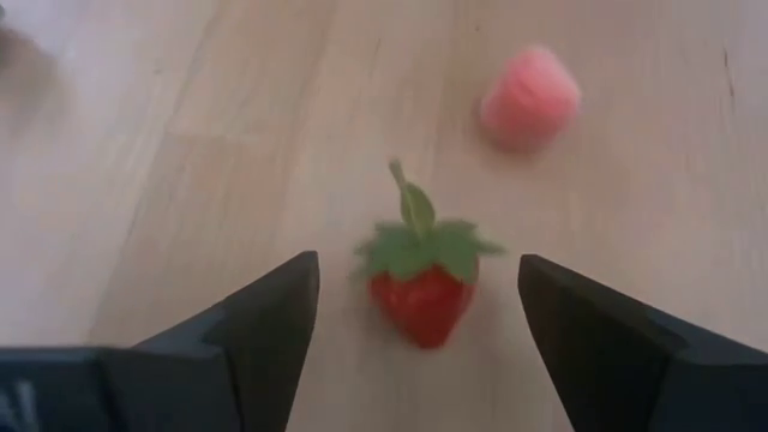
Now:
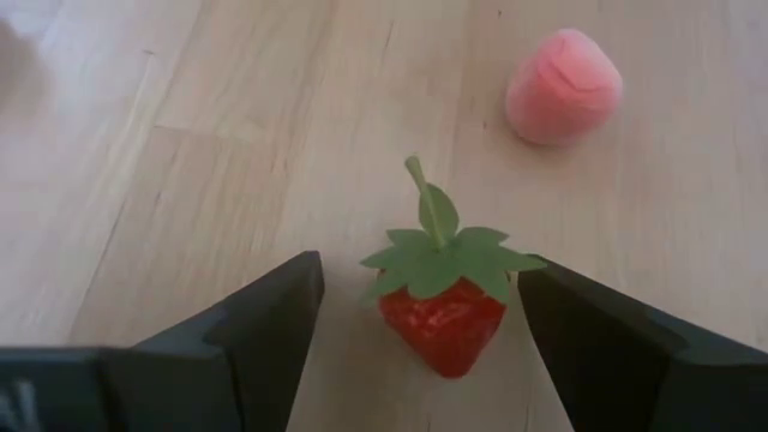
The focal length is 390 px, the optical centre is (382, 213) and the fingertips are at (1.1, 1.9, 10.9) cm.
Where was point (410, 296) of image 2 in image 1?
[392, 279]
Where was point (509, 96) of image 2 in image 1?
[483, 106]
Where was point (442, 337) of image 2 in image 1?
[420, 312]
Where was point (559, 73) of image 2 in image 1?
[524, 87]
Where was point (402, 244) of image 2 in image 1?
[387, 235]
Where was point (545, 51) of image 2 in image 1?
[512, 66]
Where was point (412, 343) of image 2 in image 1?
[393, 320]
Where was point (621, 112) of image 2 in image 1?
[580, 120]
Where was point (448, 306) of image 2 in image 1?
[424, 287]
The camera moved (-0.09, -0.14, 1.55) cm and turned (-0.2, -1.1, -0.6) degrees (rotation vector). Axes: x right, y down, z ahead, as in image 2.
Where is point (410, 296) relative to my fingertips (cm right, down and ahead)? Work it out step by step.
Same point in image 1: (392, 279)
Lens distortion: small
Corrected for the turn = (392, 279) rotated by (0.2, 1.1, 0.6) degrees = (399, 278)
Disparity in y = 278 - 296 = -18 px
Pixels from centre = 278 - 213 = 65 px
Depth = (focal length * move down - pixels from centre * move ahead) / disparity = (390 * (-0.14) - 65 * 1.55) / (-18) = (-54.6 - 100.75) / (-18) = -155.35 / (-18) = 8.6 cm
Right of the camera = (x - centre x) * depth / focal length = (410 - 382) * 8.6 / 390 = 0.6 cm
Down from the camera = (y - centre y) * depth / focal length = (296 - 213) * 8.6 / 390 = 1.8 cm
From the fingertips = (right, down, depth) - fingertips = (0.6, 1.8, 8.6) - (1.1, 1.9, 10.9) = (-0.5, -0.1, -2.3) cm
Would the fingertips close on that exact spot? yes
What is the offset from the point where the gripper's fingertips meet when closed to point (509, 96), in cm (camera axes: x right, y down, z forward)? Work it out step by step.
Same point in image 1: (483, 106)
Lens distortion: small
Corrected for the turn = (483, 106) rotated by (0.2, 1.1, 0.6) degrees = (492, 105)
Disparity in x = 492 - 509 = -17 px
Pixels from centre = 492 - 382 = 110 px
Depth = (focal length * move right - pixels from centre * move ahead) / disparity = (390 * (-0.09) - 110 * 1.55) / (-17) = (-35.1 - 170.5) / (-17) = -205.6 / (-17) = 12.1 cm
Right of the camera = (x - centre x) * depth / focal length = (509 - 382) * 12.1 / 390 = 3.9 cm
Down from the camera = (y - centre y) * depth / focal length = (96 - 213) * 12.1 / 390 = -3.6 cm
From the fingertips = (right, down, depth) - fingertips = (3.9, -3.6, 12.1) - (1.1, 1.9, 10.9) = (2.8, -5.5, 1.2) cm
Would the fingertips close on that exact spot? no
